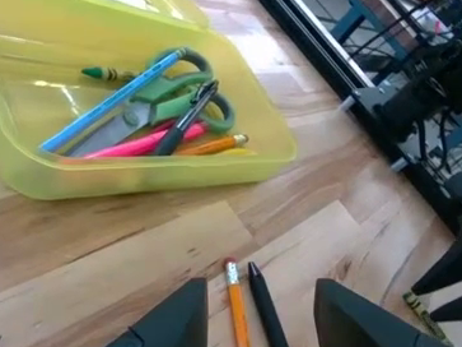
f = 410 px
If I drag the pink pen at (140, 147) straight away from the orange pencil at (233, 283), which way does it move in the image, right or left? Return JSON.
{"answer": "left"}
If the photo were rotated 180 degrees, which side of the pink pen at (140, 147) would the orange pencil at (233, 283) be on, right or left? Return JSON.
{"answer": "left"}
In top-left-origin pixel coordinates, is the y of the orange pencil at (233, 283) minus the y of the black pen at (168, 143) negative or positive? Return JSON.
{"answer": "positive"}
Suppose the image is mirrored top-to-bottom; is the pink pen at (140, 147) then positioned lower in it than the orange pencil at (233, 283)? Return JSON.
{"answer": "yes"}
